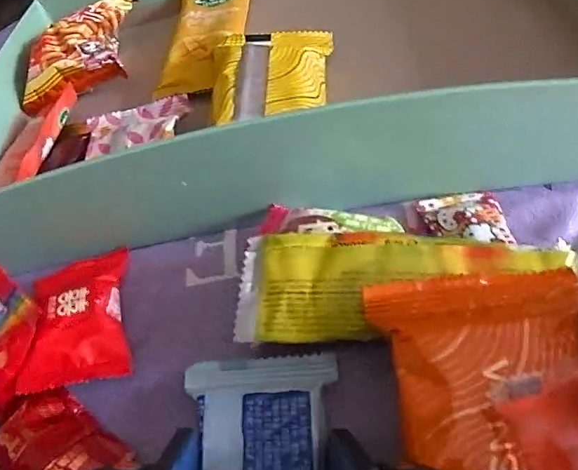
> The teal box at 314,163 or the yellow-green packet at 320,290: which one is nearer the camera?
The yellow-green packet.
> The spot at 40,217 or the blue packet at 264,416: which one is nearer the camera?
The blue packet at 264,416.
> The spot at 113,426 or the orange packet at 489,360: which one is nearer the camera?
The orange packet at 489,360.
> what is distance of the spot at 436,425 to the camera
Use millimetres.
Approximately 124 millimetres.
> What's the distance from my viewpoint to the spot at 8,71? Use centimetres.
Approximately 31.3 centimetres.
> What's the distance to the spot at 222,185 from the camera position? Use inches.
Approximately 8.3 inches.
